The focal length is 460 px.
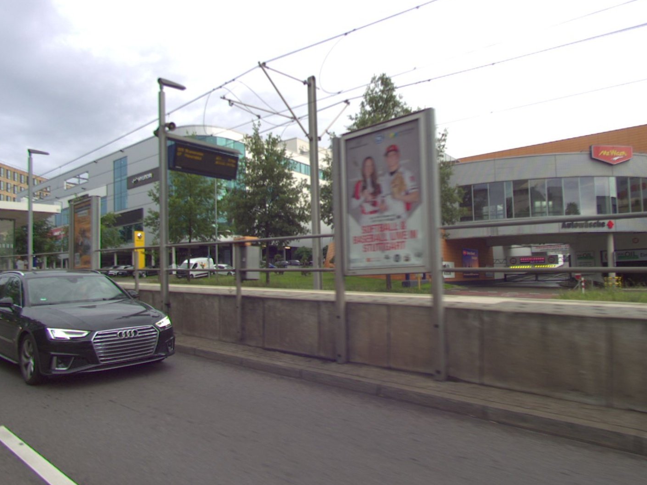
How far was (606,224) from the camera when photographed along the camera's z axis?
39.2 meters

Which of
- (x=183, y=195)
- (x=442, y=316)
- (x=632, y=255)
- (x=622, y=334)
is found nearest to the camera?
(x=622, y=334)

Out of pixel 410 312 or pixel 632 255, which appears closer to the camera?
pixel 410 312

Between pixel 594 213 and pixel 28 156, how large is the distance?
16585 millimetres

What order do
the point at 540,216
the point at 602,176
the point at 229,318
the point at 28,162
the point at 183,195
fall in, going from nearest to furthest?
1. the point at 540,216
2. the point at 229,318
3. the point at 28,162
4. the point at 602,176
5. the point at 183,195

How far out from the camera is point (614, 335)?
4.02 meters

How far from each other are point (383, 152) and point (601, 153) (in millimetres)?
41579

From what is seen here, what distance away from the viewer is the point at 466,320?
16.3 ft

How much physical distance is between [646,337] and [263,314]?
16.4 feet

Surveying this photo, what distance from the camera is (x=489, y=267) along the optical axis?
476 centimetres

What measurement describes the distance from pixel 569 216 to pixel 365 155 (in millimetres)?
2599

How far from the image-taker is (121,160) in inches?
3098

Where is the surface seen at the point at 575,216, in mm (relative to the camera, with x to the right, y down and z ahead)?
(2333, -236, 4223)

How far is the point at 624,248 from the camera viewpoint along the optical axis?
170 feet

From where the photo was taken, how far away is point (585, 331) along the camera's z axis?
4.17 metres

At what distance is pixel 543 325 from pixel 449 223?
1421 mm

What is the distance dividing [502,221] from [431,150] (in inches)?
45.4

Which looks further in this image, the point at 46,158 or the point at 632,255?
the point at 632,255

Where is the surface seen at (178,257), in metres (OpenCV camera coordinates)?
(-23.70, 2.49, 75.78)

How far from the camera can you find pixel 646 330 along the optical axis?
3.89m

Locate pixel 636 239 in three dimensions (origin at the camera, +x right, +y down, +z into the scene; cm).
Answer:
(3514, -24, 5106)

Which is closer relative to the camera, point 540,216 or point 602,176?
point 540,216

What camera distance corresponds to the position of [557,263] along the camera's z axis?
4318 mm
